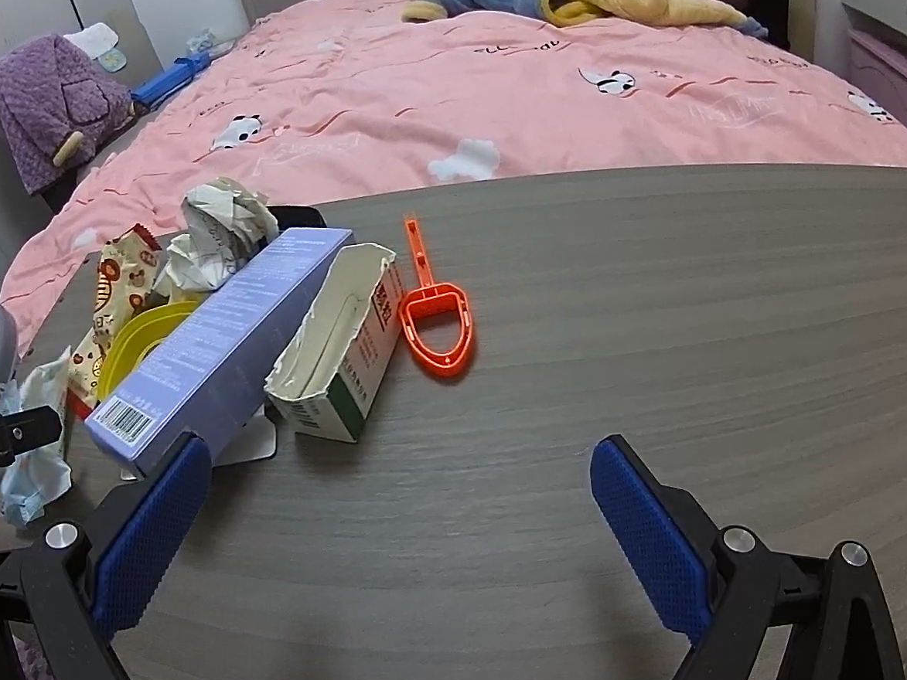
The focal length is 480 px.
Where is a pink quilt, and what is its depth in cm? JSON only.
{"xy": [479, 96], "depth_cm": 55.2}
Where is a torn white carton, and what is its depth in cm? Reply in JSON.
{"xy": [340, 348], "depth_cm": 17.9}
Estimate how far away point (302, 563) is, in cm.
15.5
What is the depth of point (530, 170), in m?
0.41
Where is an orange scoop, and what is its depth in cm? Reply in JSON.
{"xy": [435, 313], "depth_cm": 22.3}
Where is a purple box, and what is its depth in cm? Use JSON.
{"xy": [231, 336], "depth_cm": 18.2}
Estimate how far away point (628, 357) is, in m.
0.19
